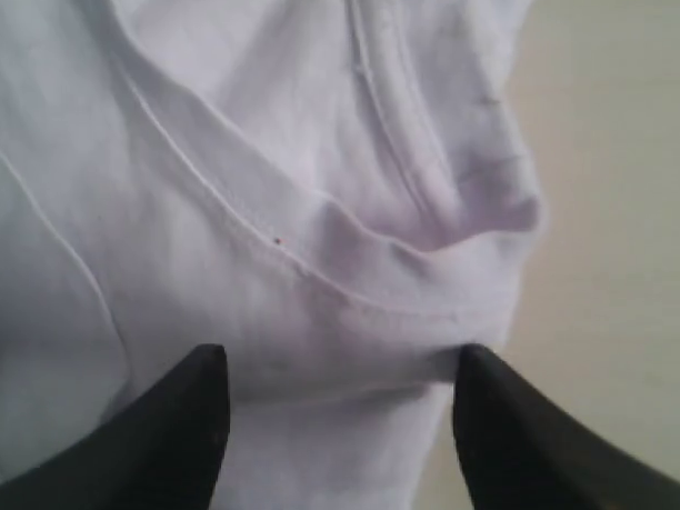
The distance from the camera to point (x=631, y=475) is 7.2 centimeters.
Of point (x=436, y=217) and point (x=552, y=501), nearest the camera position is point (x=552, y=501).
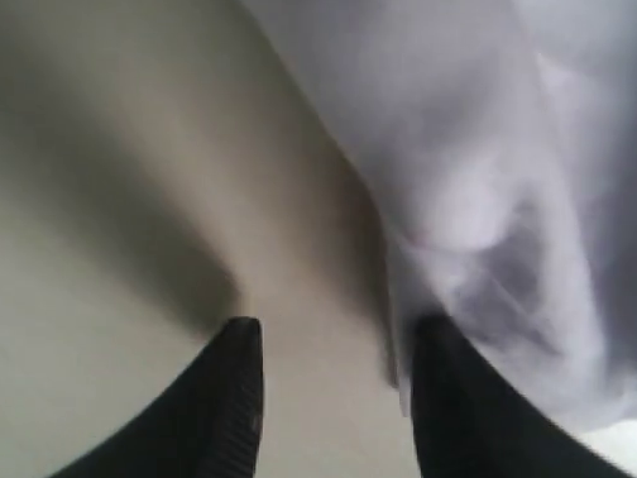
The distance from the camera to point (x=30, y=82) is 9.6 centimeters.
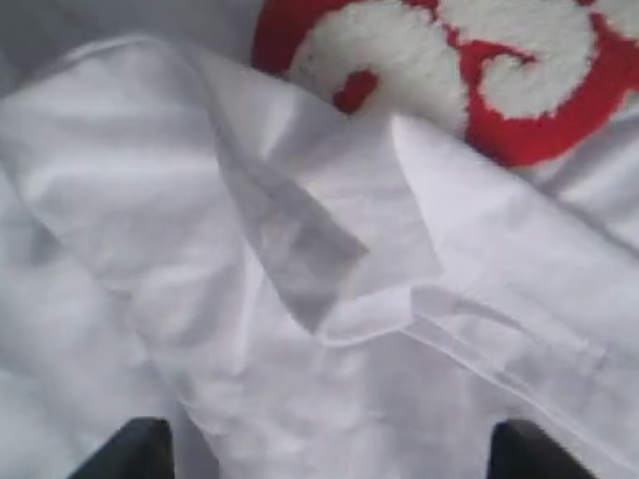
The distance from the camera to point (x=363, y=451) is 20.0 centimeters.
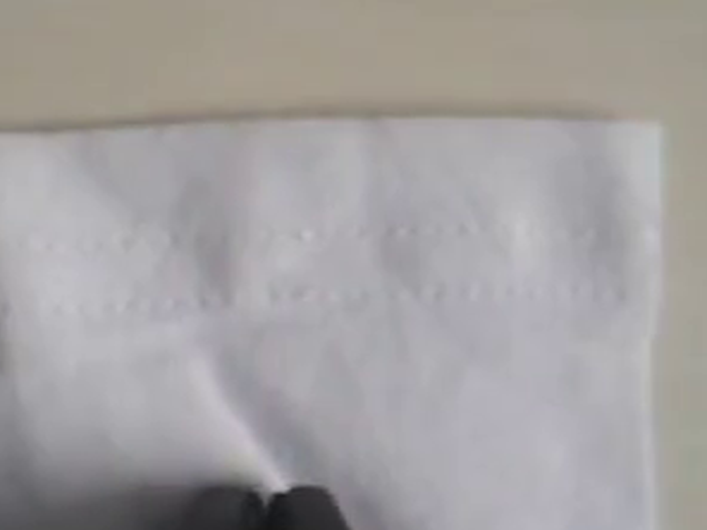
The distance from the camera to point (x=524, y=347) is 12.2 centimeters.
